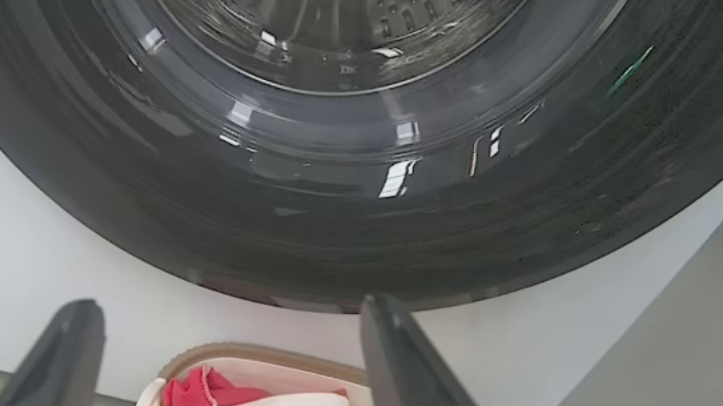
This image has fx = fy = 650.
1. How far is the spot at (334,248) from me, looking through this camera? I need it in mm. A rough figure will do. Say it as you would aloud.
four hundred forty-two millimetres
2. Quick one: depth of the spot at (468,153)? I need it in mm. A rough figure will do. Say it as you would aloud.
four hundred forty-nine millimetres
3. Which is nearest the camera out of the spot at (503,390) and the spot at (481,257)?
the spot at (481,257)
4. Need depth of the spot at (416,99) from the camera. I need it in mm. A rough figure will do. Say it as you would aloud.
four hundred fifty-six millimetres
